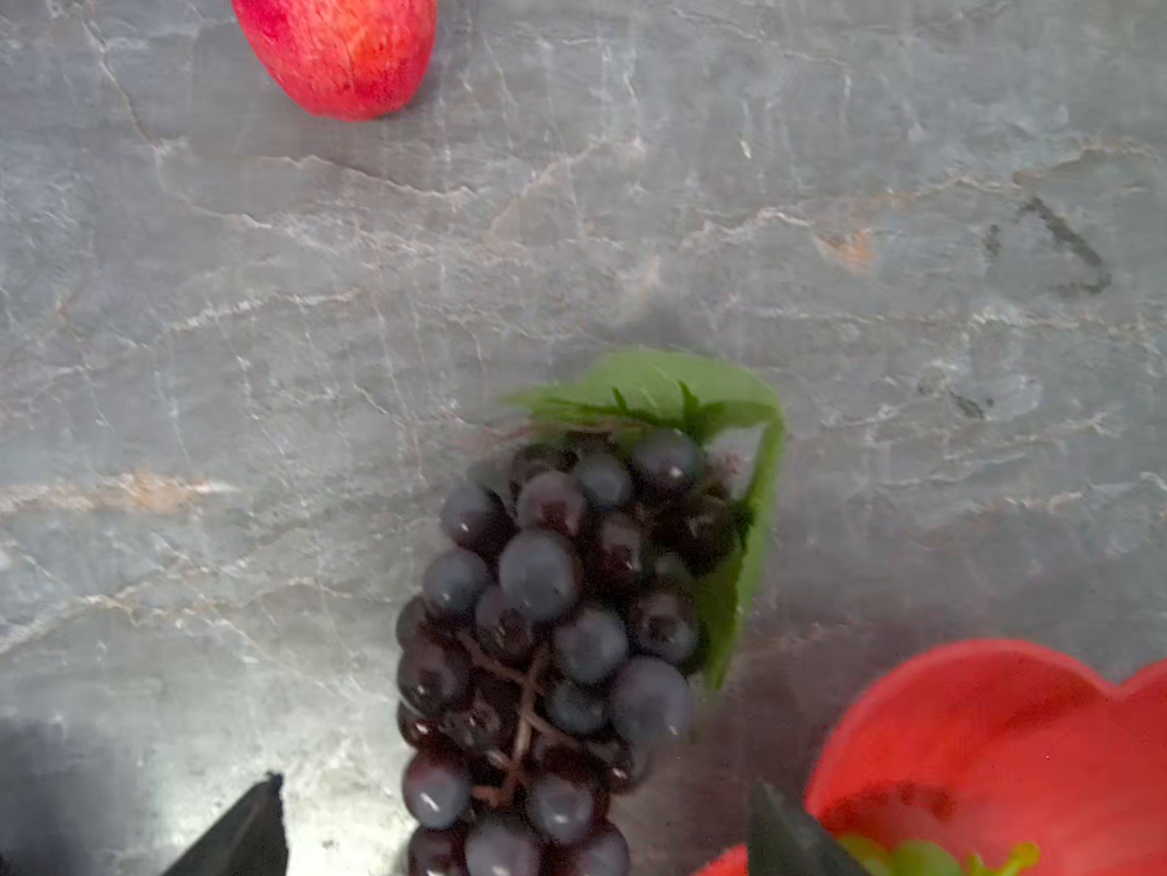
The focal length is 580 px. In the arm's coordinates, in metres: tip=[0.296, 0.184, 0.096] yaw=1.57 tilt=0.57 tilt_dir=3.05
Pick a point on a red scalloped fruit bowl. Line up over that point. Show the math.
Red scalloped fruit bowl: pixel (1158, 777)
Spot straight below the gripper: (491, 718)
Gap right in the picture ≈ 0.189 m
Gap up in the picture ≈ -0.021 m
Picture right, in the arm's axes = (cos(yaw), sin(yaw)) = (cos(1.57), sin(1.57)) = (0.001, 1.000)
Picture up, in the arm's axes = (-sin(yaw), cos(yaw)) = (-1.000, 0.001)
Move = gap right × picture right + gap up × picture up = 0.189 × (0.001, 1.000) + (-0.021) × (-1.000, 0.001) = (0.021, 0.189) m
Goal = tip + move = (0.296, 0.184) + (0.021, 0.189) = (0.317, 0.373) m
Length of the move = √(0.021² + 0.189²) = 0.190 m
Lined up to begin with (within 0.02 m)? 0.190 ≥ 0.02, so no
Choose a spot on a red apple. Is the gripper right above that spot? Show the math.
Red apple: pixel (343, 47)
Spot straight below the gripper: (491, 718)
Gap right in the picture ≈ -0.039 m
Gap up in the picture ≈ 0.163 m
Picture right, in the arm's axes = (cos(yaw), sin(yaw)) = (cos(1.57), sin(1.57)) = (0.001, 1.000)
Picture up, in the arm's axes = (-sin(yaw), cos(yaw)) = (-1.000, 0.001)
Move = gap right × picture right + gap up × picture up = -0.039 × (0.001, 1.000) + 0.163 × (-1.000, 0.001) = (-0.163, -0.039) m
Goal = tip + move = (0.296, 0.184) + (-0.163, -0.039) = (0.133, 0.145) m
Length of the move = √((-0.163)² + (-0.039)²) = 0.168 m
Lined up (within 0.02 m)? 0.168 ≥ 0.02, so no
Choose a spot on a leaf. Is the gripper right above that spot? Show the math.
Leaf: pixel (702, 396)
Spot straight below the gripper: (491, 718)
Gap right in the picture ≈ 0.056 m
Gap up in the picture ≈ 0.078 m
Picture right, in the arm's axes = (cos(yaw), sin(yaw)) = (cos(1.57), sin(1.57)) = (0.001, 1.000)
Picture up, in the arm's axes = (-sin(yaw), cos(yaw)) = (-1.000, 0.001)
Move = gap right × picture right + gap up × picture up = 0.056 × (0.001, 1.000) + 0.078 × (-1.000, 0.001) = (-0.078, 0.056) m
Goal = tip + move = (0.296, 0.184) + (-0.078, 0.056) = (0.218, 0.240) m
Length of the move = √((-0.078)² + 0.056²) = 0.096 m
Lined up (within 0.02 m)? 0.096 ≥ 0.02, so no
